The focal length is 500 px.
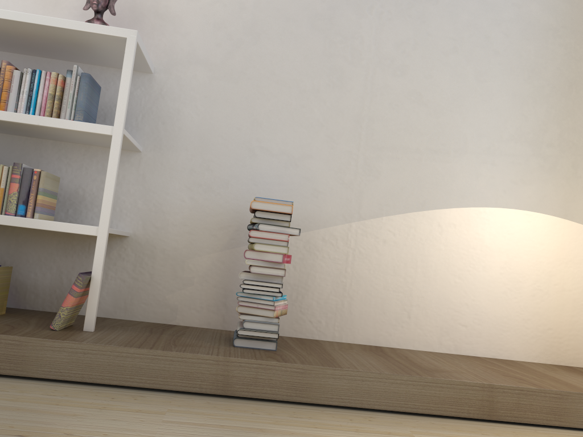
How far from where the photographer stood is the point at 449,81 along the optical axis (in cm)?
297

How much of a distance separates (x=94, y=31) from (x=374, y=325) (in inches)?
81.4

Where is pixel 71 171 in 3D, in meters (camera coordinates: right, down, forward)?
(-1.19, -0.25, 2.72)

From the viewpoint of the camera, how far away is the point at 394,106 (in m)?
2.93

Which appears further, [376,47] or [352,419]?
[376,47]

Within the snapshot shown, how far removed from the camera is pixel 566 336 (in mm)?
2936

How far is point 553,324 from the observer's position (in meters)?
2.93

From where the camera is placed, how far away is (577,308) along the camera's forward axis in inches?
116

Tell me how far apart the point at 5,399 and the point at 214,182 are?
4.78 feet

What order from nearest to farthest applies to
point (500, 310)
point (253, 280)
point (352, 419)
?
point (352, 419), point (253, 280), point (500, 310)

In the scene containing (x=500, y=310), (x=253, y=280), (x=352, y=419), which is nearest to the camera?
(x=352, y=419)

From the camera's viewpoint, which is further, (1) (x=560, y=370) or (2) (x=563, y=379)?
(1) (x=560, y=370)

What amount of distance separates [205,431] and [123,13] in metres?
2.27

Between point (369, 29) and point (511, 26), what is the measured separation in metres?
0.87

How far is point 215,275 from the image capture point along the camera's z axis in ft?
9.05

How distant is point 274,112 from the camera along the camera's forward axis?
112 inches

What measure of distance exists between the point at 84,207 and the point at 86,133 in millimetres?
470

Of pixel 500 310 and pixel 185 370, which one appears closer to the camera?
pixel 185 370

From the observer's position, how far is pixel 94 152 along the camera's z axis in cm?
274

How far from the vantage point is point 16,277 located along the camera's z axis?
2.66 metres

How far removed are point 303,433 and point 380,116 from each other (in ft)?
6.03

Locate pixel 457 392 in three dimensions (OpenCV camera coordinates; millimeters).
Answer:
(699, 735, 2126)

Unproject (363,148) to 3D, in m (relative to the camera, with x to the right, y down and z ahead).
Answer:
(0.41, -0.40, 2.89)
